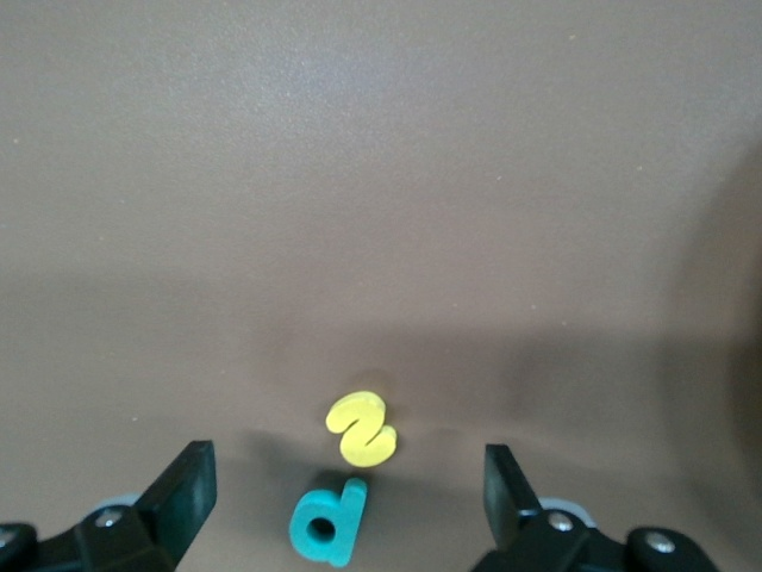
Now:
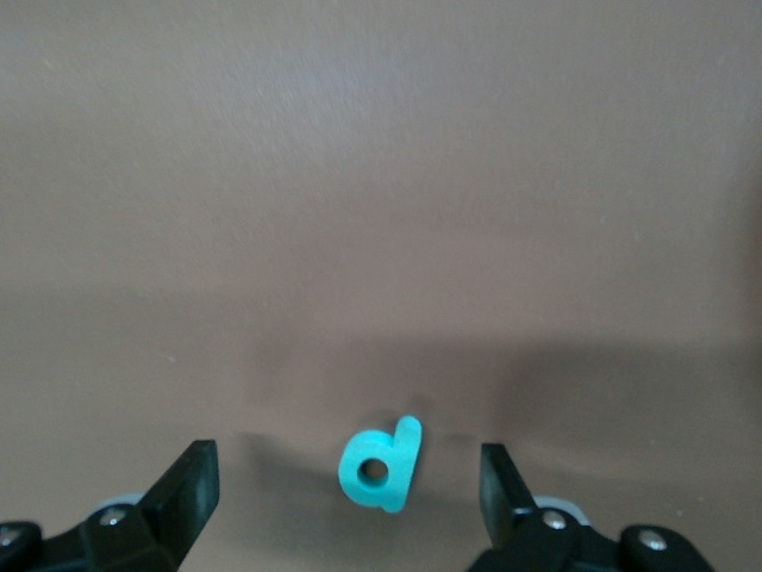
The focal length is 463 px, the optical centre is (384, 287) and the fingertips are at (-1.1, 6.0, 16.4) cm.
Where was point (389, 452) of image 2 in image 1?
[336, 511]
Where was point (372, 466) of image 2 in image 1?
[320, 524]
